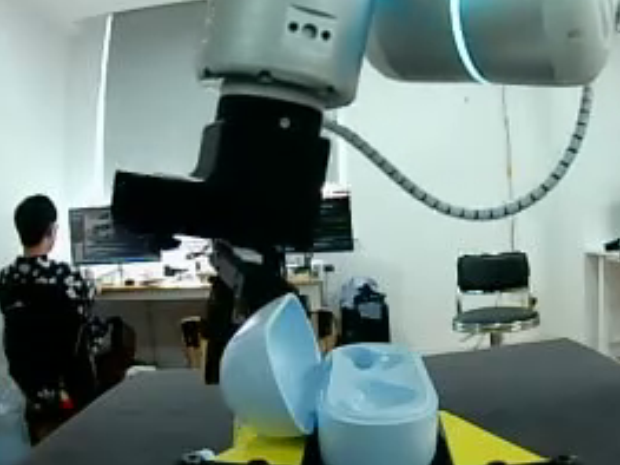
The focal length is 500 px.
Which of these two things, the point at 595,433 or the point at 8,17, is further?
the point at 8,17

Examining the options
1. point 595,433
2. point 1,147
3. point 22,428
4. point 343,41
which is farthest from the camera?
point 1,147

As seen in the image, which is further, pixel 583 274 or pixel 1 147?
pixel 583 274

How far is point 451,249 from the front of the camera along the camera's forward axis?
284.4 cm

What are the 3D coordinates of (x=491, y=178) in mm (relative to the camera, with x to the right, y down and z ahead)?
(1091, -330, 2850)

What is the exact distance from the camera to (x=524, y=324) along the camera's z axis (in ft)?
5.951

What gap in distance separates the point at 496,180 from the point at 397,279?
2.804ft

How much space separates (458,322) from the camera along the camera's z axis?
190.4 centimetres

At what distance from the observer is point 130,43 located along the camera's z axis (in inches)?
117.36

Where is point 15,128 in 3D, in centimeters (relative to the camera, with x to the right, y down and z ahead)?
(-171.9, -58.1, 246.5)

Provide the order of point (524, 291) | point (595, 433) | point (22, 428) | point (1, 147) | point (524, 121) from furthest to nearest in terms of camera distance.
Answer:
1. point (524, 121)
2. point (1, 147)
3. point (524, 291)
4. point (22, 428)
5. point (595, 433)

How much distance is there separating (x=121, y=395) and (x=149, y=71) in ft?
9.130

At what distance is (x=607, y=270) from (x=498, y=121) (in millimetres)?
1129

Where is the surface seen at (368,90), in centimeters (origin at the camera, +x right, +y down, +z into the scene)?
(34.3, -85.3, 289.8)

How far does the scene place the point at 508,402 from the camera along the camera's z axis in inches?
18.70

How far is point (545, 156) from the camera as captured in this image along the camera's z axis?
9.294 ft

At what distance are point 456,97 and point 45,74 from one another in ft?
8.528

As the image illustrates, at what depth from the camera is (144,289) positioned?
2302 millimetres

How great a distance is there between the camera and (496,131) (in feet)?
9.372

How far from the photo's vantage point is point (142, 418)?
0.516m

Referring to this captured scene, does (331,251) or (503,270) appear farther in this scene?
(331,251)

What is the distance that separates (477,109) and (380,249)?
3.441 ft

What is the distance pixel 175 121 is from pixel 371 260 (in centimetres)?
146.2
